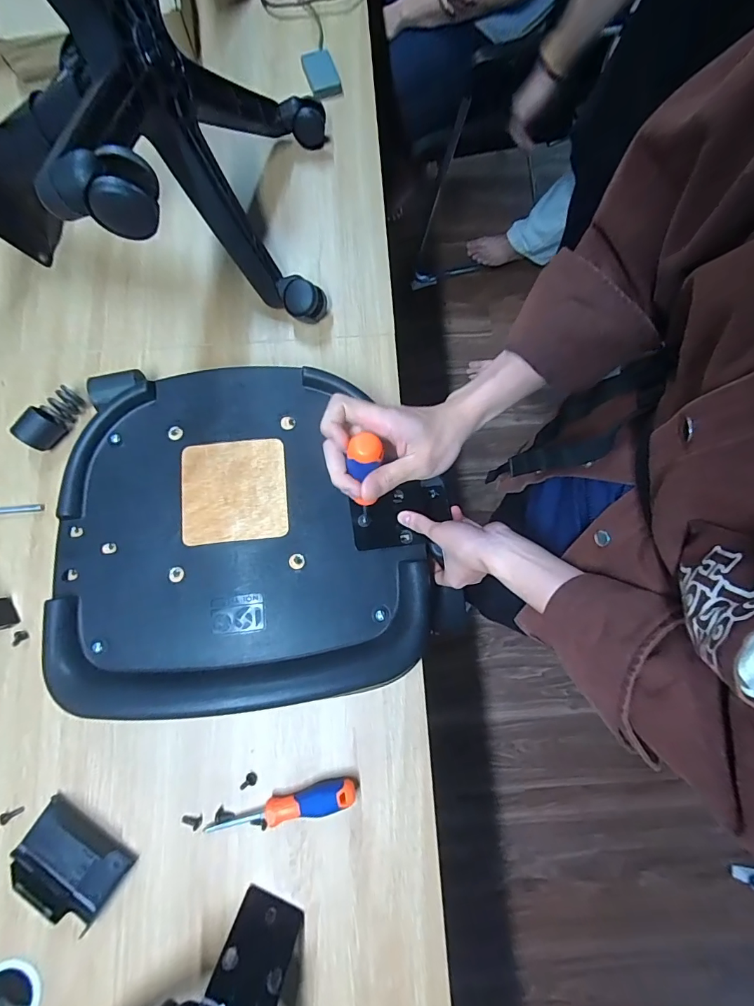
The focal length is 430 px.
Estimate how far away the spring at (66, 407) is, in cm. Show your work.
Opposite edges: (47, 397), (76, 422)
True span across the view ≈ 5.3 cm
Span in pixels = √((76 − 47)² + (422 − 397)²) = 38 px
Distance = focal length × true span / span in pixels = 430 × 5.3 / 38 = 60.0 cm
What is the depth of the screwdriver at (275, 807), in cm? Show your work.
Opposite edges: (204, 832), (359, 784)
True span across the view ≈ 19.1 cm
Span in pixels = √((359 − 204)² + (832 − 784)²) = 162 px
Distance = focal length × true span / span in pixels = 430 × 19.1 / 162 = 50.7 cm
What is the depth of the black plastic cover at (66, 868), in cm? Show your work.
Opposite edges: (99, 823), (35, 909)
True span across the view ≈ 12.4 cm
Span in pixels = √((99 − 35)² + (909 − 823)²) = 107 px
Distance = focal length × true span / span in pixels = 430 × 12.4 / 107 = 49.8 cm
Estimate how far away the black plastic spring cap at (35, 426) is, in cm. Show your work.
Opposite edges: (21, 414), (57, 445)
True span across the view ≈ 6.5 cm
Span in pixels = √((57 − 21)² + (445 − 414)²) = 48 px
Distance = focal length × true span / span in pixels = 430 × 6.5 / 48 = 58.2 cm
